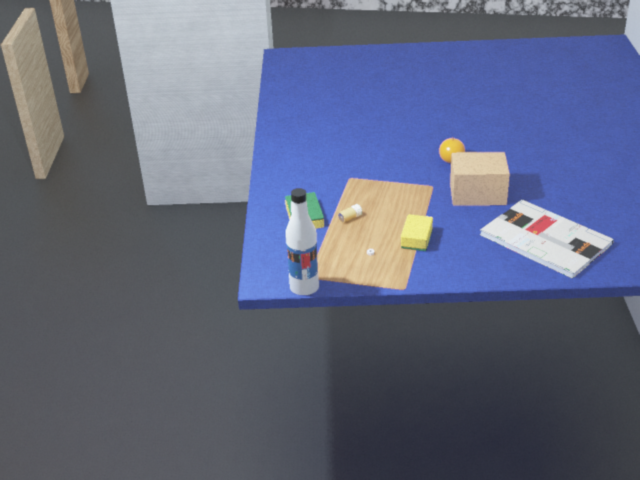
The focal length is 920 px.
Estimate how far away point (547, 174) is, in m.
2.211
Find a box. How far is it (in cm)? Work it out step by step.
Pixel: (479, 178)
Edge pixels: (450, 179), (508, 178)
Size in the image = √((508 - 450)² + (179 - 178)²) = 58 px
Real size ≈ 13.0 cm
Depth = focal length · real size / size in the image = 920 · 13.0 / 58 = 206.2 cm
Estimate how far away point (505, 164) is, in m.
2.094
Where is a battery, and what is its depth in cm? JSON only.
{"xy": [350, 213], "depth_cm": 207.0}
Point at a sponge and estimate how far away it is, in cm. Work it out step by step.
Pixel: (416, 233)
Edge pixels: (403, 230), (430, 234)
Size in the image = √((430 - 403)² + (234 - 230)²) = 27 px
Real size ≈ 6.0 cm
Depth = focal length · real size / size in the image = 920 · 6.0 / 27 = 204.4 cm
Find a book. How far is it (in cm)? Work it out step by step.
Pixel: (547, 238)
Edge pixels: (498, 217), (594, 259)
Size in the image = √((594 - 498)² + (259 - 217)²) = 105 px
Real size ≈ 23.6 cm
Depth = focal length · real size / size in the image = 920 · 23.6 / 105 = 206.8 cm
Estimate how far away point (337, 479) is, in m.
2.409
